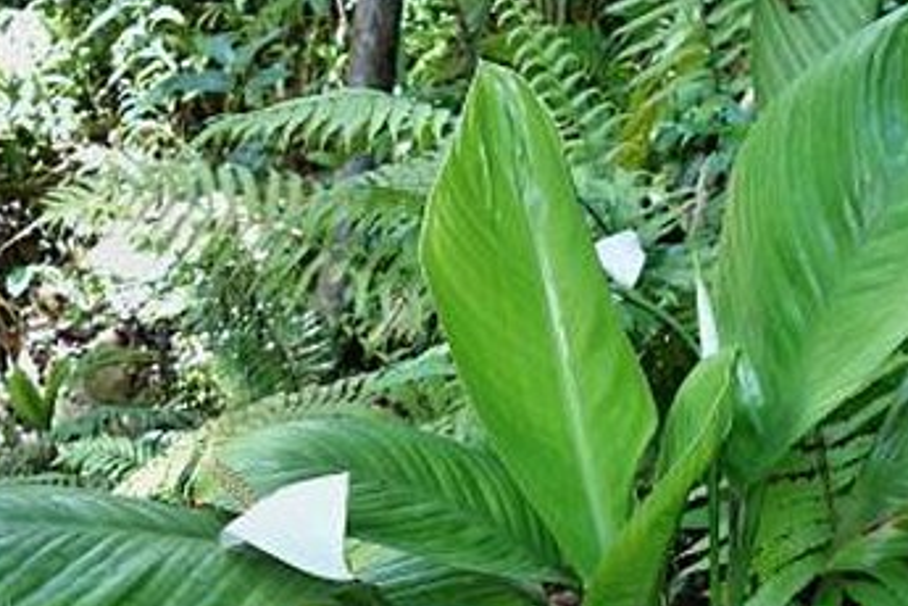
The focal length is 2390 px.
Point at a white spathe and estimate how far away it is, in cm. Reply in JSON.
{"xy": [301, 528], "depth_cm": 232.2}
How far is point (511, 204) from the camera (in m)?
2.44
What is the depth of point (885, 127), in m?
2.48
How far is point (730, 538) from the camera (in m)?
2.65
